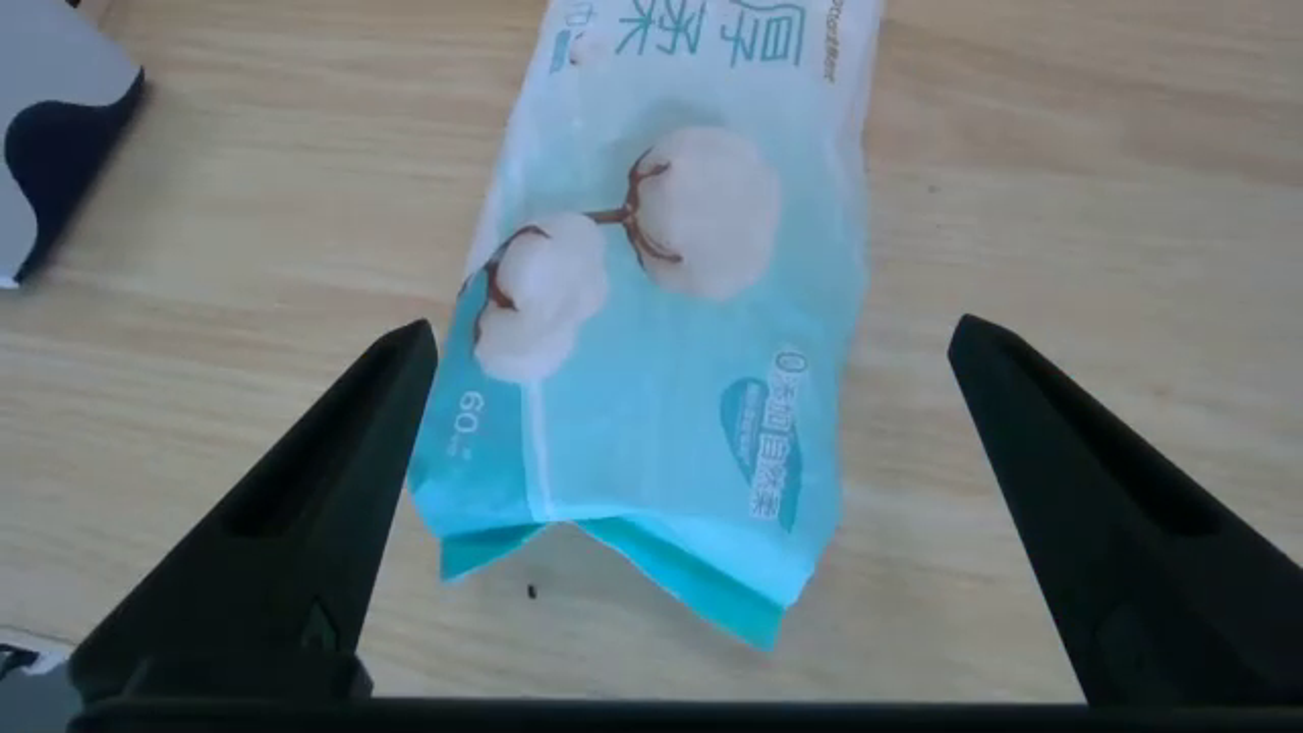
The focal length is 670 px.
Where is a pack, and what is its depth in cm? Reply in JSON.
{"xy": [652, 306], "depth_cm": 16.7}
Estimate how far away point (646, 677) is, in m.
0.201
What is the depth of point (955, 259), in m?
0.227
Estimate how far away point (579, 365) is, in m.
0.166
